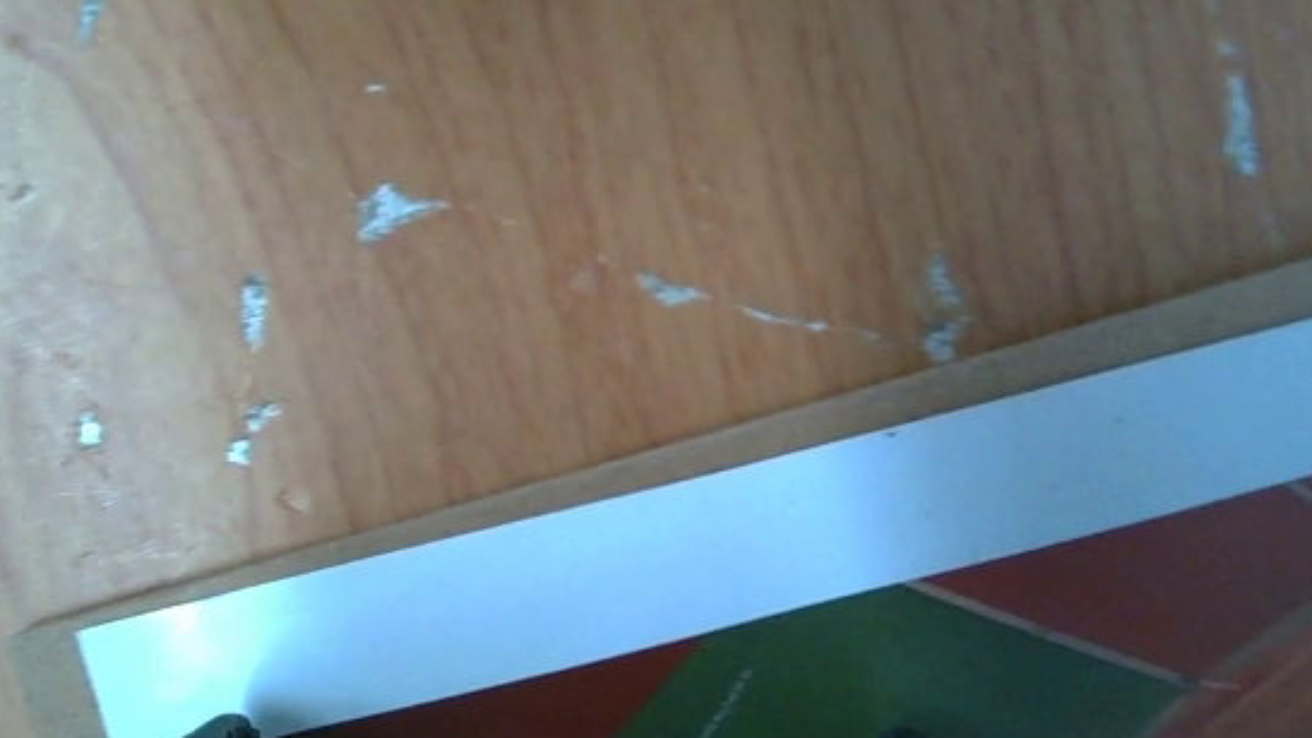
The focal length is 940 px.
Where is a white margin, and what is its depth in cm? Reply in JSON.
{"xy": [753, 539], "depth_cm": 9.8}
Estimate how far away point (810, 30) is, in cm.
9.6
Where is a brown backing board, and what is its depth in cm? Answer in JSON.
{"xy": [633, 472], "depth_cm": 9.9}
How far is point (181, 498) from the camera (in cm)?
9.8
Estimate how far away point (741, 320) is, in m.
0.099
